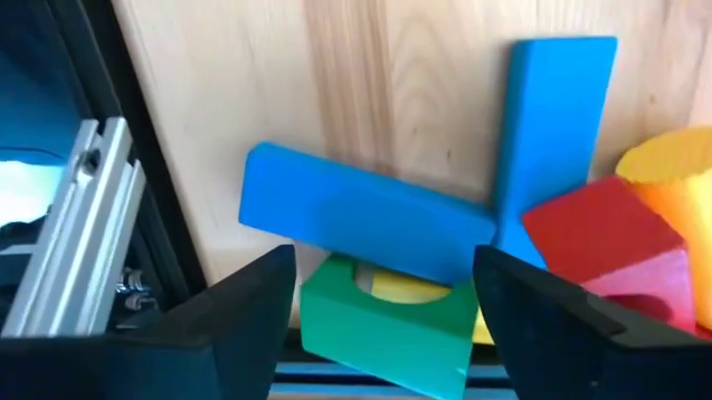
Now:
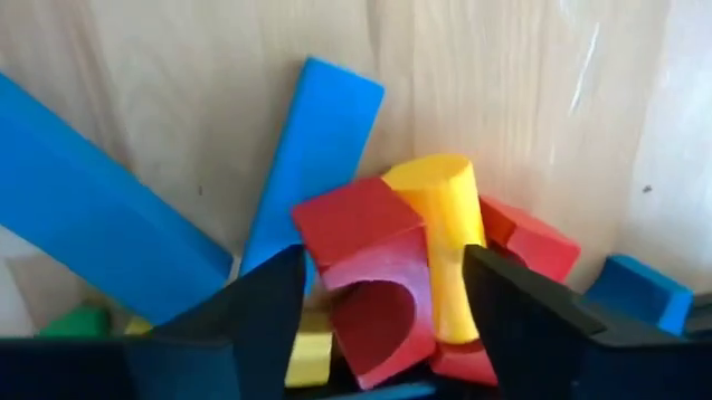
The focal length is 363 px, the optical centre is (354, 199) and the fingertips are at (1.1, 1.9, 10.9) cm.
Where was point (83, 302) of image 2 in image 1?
[330, 256]
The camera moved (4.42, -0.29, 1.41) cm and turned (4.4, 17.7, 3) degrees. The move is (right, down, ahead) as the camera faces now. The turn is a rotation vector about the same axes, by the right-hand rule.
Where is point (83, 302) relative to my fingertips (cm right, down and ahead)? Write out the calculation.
Match in image 1: (330, 256)
Lens distortion: small
With the camera's turn undone = (330, 256) rotated by (-4.4, -17.7, -3) degrees = (214, 295)
Shift in x = 214 - 83 = 131 px
Pixels from centre = 214 - 354 = -140 px
Depth = (focal length · move right - pixels from centre · move ahead) / shift = (363 · 4.42 - (-140) · 1.41) / 131 = (1604.46 - (-197.4)) / 131 = 1801.86 / 131 = 13.8 cm
Right of the camera ≈ -10.5 cm
Down from the camera ≈ 3.9 cm
Offset = (right, down, depth) - fingertips = (-10.5, 3.9, 13.8) - (1.1, 1.9, 10.9) = (-11.6, 2.0, 2.9) cm
Would the fingertips close on that exact spot? no
